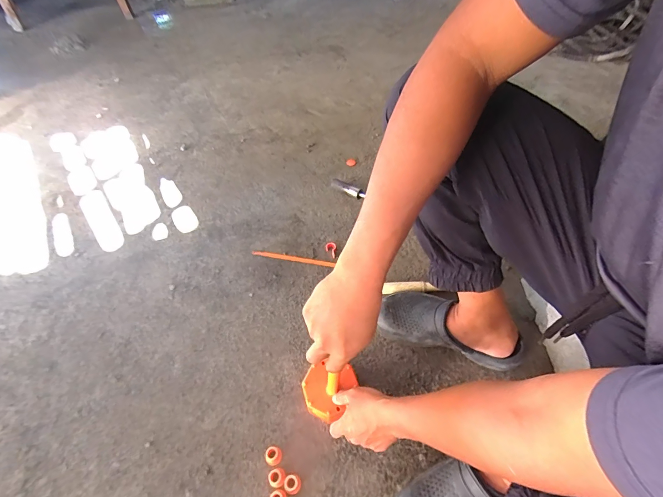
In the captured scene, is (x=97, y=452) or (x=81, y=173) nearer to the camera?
(x=97, y=452)

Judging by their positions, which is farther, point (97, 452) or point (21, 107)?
point (21, 107)

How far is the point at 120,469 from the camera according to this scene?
1.875 ft

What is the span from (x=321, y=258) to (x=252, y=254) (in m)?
0.179

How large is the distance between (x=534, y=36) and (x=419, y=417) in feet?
1.269

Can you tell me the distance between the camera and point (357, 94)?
1366mm

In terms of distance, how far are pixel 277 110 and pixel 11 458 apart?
1192mm

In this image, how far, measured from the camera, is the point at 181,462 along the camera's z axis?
577mm

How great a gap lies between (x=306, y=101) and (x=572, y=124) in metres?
1.054

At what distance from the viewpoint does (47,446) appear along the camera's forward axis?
0.594 m

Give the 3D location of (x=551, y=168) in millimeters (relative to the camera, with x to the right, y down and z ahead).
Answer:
(265, -97, 399)

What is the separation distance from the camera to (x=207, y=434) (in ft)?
1.977

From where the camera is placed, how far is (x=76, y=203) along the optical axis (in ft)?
3.299

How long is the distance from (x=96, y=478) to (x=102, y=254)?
520 mm

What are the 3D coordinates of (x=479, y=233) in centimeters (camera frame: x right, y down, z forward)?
(21.1, -2.2, 47.1)

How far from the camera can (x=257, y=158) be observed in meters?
1.096

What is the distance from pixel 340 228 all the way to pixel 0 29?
2290 mm

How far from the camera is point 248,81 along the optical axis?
1410mm

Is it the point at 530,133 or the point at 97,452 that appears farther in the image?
the point at 97,452

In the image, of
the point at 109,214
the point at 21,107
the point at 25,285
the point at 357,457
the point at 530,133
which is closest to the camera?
the point at 530,133

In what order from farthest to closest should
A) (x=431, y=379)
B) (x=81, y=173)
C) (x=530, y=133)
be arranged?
(x=81, y=173), (x=431, y=379), (x=530, y=133)

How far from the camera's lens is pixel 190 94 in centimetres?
136.8

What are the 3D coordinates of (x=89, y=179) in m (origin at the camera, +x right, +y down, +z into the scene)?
(-0.759, -0.214, 1.034)
